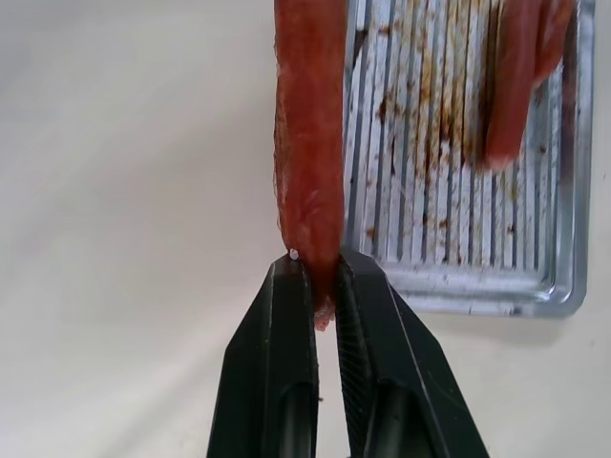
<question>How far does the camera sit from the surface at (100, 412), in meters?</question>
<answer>0.174</answer>
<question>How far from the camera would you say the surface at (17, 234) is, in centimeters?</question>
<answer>17.0</answer>
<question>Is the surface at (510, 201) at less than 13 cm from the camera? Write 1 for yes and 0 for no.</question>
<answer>0</answer>
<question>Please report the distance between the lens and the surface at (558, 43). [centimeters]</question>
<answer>19.5</answer>
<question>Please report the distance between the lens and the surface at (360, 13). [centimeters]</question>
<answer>18.8</answer>
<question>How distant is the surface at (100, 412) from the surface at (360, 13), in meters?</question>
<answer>0.231</answer>
